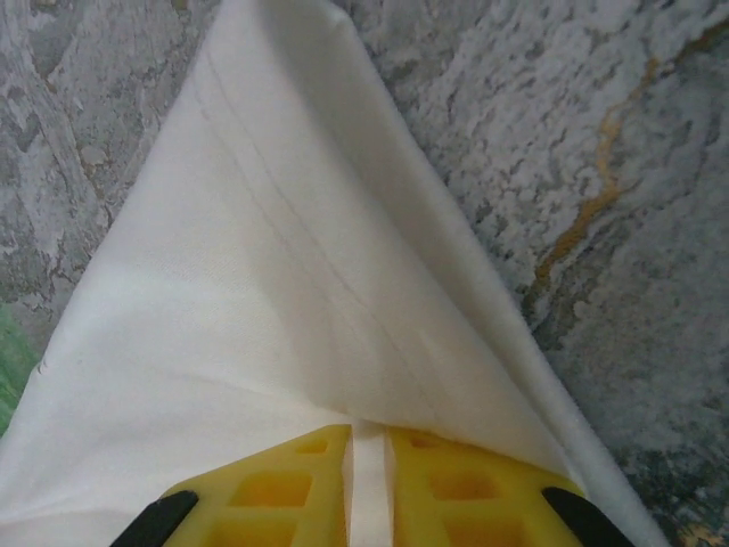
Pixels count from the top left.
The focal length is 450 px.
**Question:** farther from camera: pixel 600,138 or the white cloth at pixel 262,296?
**Answer:** That's the white cloth at pixel 262,296.

**Question:** How much distance lies between pixel 386,280 and the white cloth at pixel 262,296, point to point?
**Answer:** I'd say 3.4 centimeters.

**Question:** Tell me how far into the scene pixel 386,280 sits, measured from the camera.
**Answer:** Close to 8.1 centimeters.

**Question:** Pick the farther one: pixel 145,321 or pixel 262,65.
**Answer:** It's pixel 145,321.

**Question:** distance pixel 433,522 and pixel 262,65
**Answer:** Roughly 7.6 centimeters.

**Question:** camera-to-pixel 35,117 minus camera-to-pixel 433,522?
**Answer:** About 8.6 centimeters.

